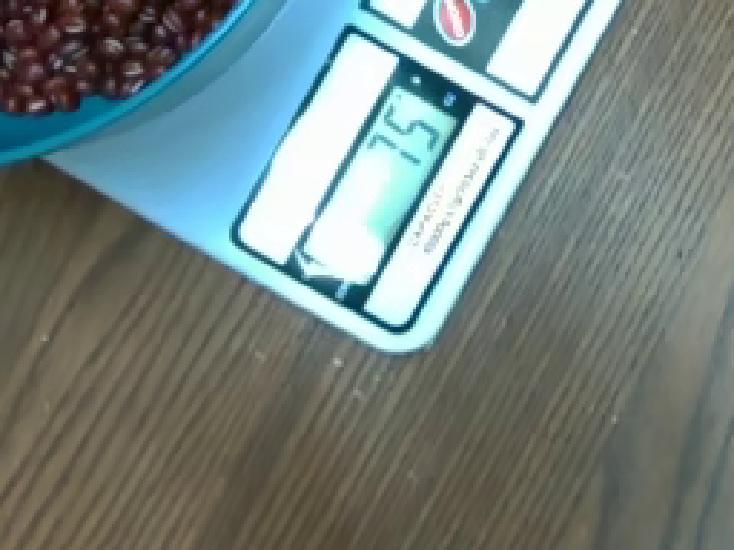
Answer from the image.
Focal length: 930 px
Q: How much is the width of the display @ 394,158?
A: 2.1 cm
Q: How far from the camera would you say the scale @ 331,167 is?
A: 25.5 cm
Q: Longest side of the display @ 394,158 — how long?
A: 5.5 cm
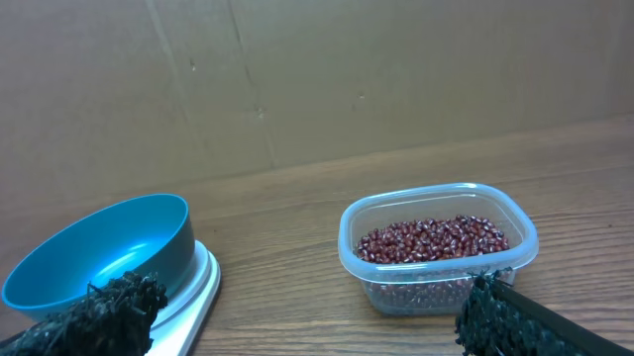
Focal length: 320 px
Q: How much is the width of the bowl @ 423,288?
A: 14.9 cm
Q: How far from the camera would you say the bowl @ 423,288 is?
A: 25.1 cm
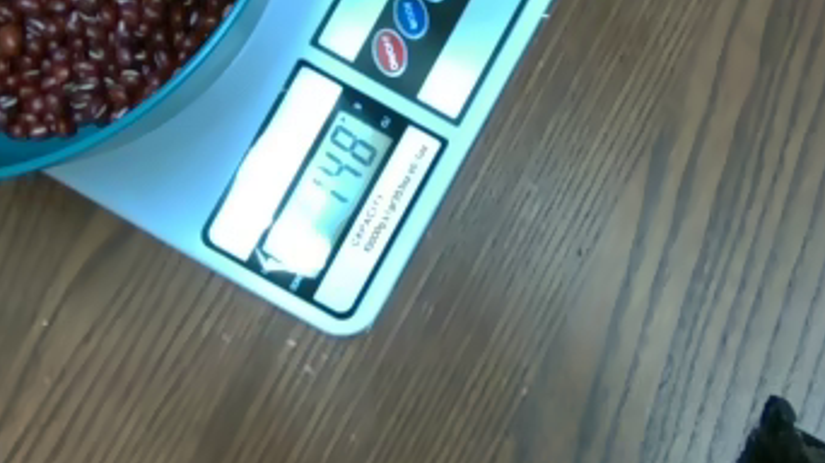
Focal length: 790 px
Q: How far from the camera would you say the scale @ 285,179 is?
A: 25.4 cm
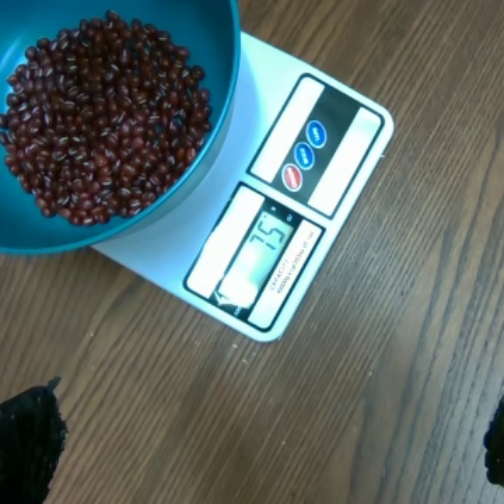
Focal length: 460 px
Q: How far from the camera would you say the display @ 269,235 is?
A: 25.6 cm
